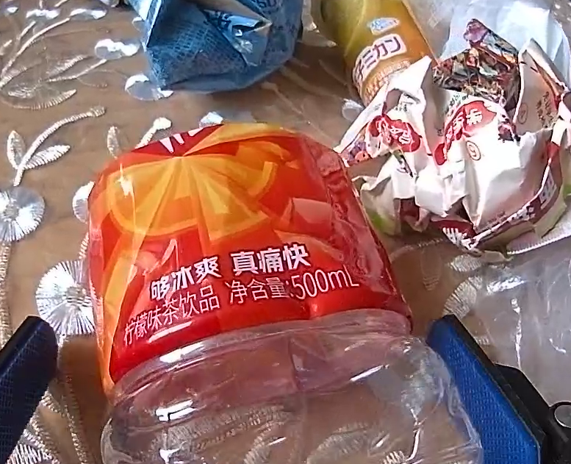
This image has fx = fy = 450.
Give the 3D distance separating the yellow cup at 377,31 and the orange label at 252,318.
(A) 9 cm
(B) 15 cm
(B)
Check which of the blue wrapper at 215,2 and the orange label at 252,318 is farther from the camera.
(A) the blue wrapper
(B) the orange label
(A)
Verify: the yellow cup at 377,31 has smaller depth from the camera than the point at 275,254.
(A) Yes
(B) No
(B)
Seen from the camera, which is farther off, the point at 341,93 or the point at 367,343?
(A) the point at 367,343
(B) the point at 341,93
(B)
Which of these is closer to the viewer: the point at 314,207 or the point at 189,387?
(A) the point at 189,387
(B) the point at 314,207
(A)
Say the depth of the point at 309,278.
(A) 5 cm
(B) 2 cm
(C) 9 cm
(C)
